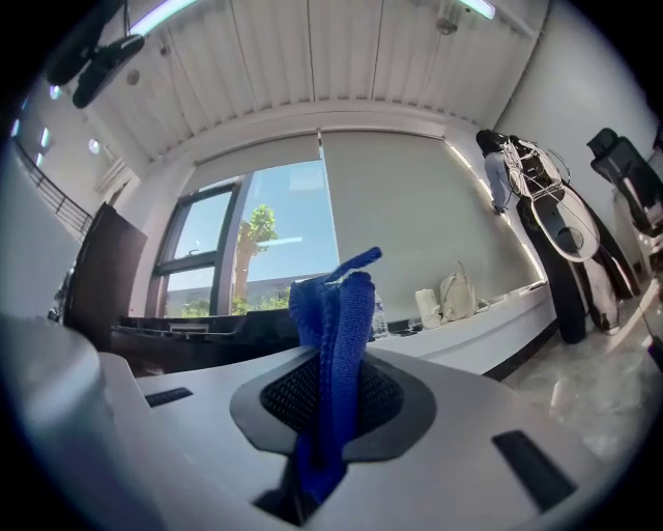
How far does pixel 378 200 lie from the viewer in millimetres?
1130

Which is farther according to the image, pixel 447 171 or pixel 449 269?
pixel 447 171

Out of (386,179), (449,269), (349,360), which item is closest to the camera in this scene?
(349,360)

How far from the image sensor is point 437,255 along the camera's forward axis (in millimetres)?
972

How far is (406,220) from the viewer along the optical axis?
1.067m

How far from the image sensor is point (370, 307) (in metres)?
0.086

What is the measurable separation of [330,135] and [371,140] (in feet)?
1.547

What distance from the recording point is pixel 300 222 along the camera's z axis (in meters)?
1.141

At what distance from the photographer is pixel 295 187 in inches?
50.44

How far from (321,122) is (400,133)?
1002mm

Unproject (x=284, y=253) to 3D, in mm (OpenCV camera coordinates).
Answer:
(-352, -95, 1055)

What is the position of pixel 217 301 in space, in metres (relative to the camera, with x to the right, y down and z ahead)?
(-0.781, 0.225, 0.881)

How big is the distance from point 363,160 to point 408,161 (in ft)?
1.584

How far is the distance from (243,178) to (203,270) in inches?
37.74

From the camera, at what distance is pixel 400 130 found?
5.077 feet

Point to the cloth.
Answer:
(337, 354)

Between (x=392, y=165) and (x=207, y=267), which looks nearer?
(x=207, y=267)

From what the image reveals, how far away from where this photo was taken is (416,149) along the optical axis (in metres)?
1.421
